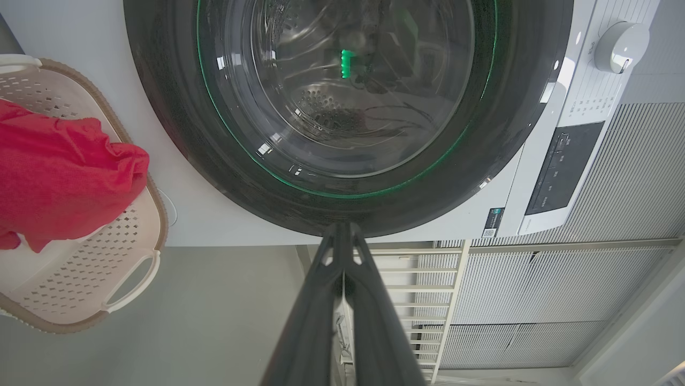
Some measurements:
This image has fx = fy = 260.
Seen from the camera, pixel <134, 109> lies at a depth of thirty-nine centimetres.
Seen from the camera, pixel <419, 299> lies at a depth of one hundred ninety-six centimetres.
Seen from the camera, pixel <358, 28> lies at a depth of thirty-five centimetres.
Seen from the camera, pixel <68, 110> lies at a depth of thirty-three centimetres.
